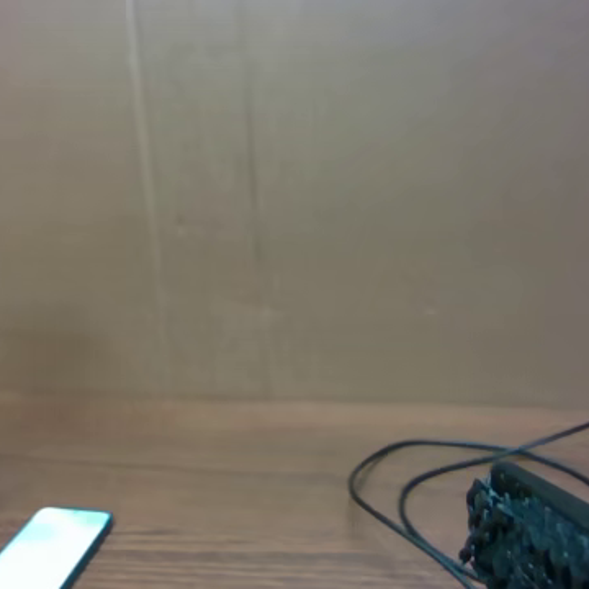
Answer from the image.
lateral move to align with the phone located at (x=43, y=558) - Left: 14.6 cm
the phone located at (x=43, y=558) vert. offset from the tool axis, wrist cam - Down: 29.5 cm
